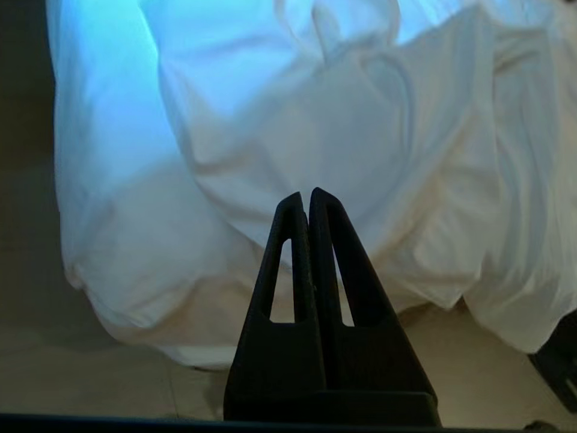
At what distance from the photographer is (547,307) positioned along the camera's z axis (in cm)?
55.9

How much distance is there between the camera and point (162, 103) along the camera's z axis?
35.2 centimetres

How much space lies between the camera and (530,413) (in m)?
1.31

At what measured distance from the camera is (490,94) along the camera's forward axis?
1.252 ft

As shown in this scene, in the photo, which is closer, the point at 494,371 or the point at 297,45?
the point at 297,45

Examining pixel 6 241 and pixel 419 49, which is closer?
pixel 419 49

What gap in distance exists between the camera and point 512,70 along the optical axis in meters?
0.43

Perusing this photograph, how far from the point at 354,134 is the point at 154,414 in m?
0.69

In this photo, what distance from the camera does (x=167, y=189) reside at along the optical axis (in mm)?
330

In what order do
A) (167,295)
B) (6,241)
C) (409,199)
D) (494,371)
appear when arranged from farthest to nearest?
(494,371), (6,241), (167,295), (409,199)

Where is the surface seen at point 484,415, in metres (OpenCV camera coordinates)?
(0.590, 0.602, 1.197)

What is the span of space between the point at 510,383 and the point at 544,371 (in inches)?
8.32

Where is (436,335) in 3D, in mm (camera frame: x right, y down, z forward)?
(470, 383, 1268)

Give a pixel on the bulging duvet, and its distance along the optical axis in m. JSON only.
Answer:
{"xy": [308, 119], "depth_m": 0.313}

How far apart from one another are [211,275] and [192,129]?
12.5cm

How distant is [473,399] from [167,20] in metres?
1.32

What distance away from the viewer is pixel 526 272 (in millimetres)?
491

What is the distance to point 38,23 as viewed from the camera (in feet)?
3.31
